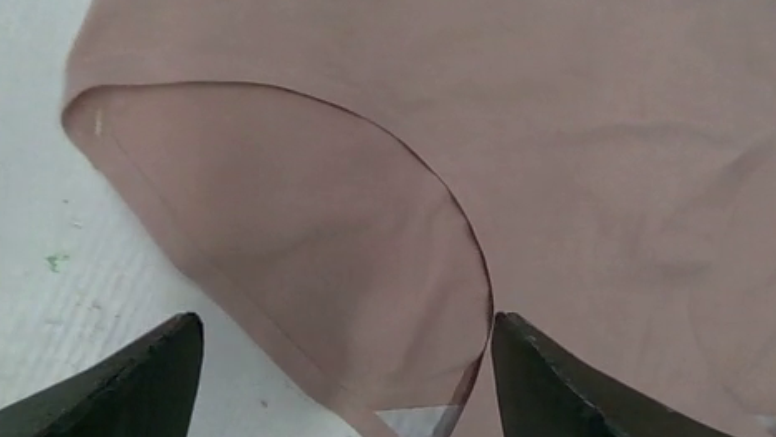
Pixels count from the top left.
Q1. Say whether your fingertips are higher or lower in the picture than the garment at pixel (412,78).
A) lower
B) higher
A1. A

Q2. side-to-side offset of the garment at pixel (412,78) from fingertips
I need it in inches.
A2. 0.7 in right

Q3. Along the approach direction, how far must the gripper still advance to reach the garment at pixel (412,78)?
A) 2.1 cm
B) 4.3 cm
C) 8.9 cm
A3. C

